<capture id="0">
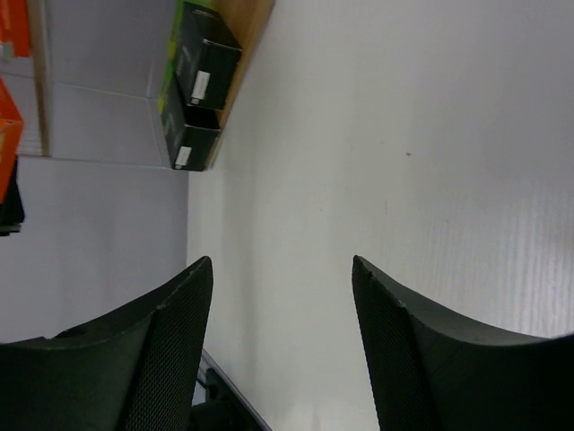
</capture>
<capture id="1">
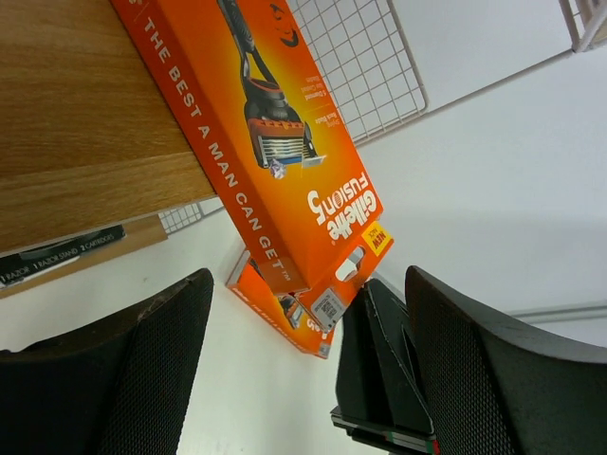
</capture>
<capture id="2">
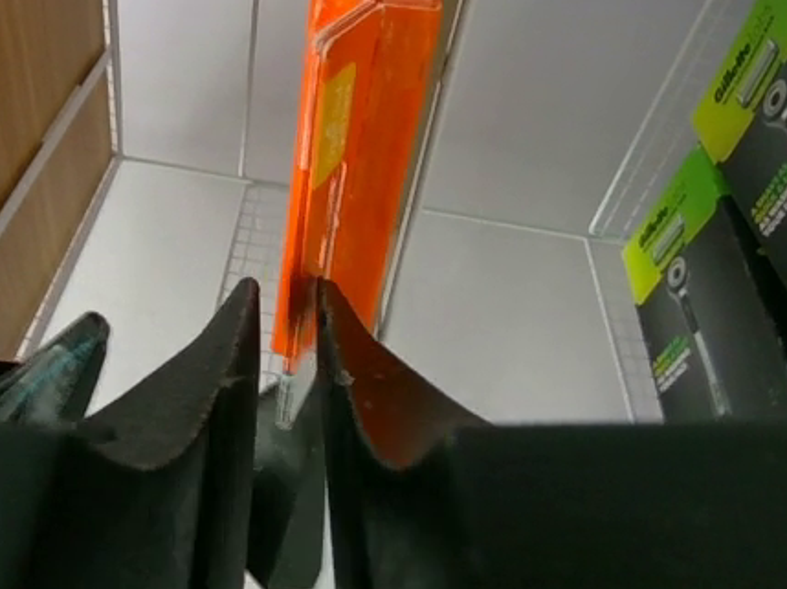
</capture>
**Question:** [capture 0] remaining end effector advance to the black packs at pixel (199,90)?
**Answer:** 380 millimetres

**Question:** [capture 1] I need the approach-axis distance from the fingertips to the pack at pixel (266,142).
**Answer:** 62 millimetres

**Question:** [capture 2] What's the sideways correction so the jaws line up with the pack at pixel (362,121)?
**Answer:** Right 15 millimetres

